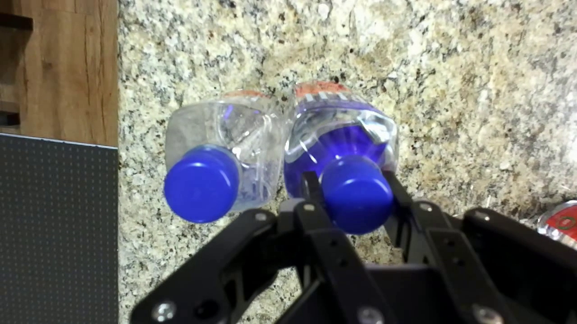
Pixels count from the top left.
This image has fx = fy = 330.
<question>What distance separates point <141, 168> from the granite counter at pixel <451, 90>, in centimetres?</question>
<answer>~30.1 cm</answer>
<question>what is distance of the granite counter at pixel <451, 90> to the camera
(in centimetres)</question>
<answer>~30.5 cm</answer>
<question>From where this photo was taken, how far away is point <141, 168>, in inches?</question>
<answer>~12.6 in</answer>
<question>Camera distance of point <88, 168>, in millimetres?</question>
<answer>~1212 mm</answer>
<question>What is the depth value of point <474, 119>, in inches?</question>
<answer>~12.3 in</answer>
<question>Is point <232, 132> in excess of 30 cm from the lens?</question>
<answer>No</answer>
